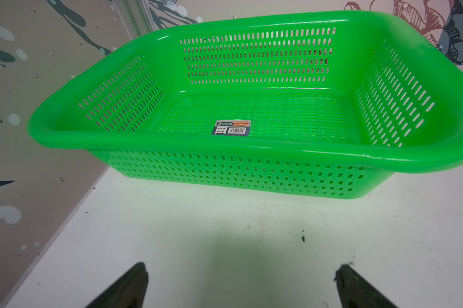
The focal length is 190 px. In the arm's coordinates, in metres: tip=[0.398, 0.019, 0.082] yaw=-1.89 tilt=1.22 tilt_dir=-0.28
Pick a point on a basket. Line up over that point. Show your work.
Basket: pixel (352, 105)
Where the gripper would land: (254, 300)
Error right in the image ~ 0.155 m
Error up in the image ~ 0.219 m
Image right, in the arm's axes = (cos(yaw), sin(yaw)) = (cos(-1.89), sin(-1.89)) = (-0.314, -0.949)
Image up, in the arm's axes = (-sin(yaw), cos(yaw)) = (0.949, -0.314)
Move = error right * image right + error up * image up = 0.155 * (-0.314, -0.949) + 0.219 * (0.949, -0.314) = (0.159, -0.216) m
Target = tip + move = (0.398, 0.019) + (0.159, -0.216) = (0.557, -0.197) m
Distance to move = sqrt(0.159**2 + (-0.216)**2) = 0.268 m
Lined up already (within 0.02 m)? 0.268 >= 0.02, so no
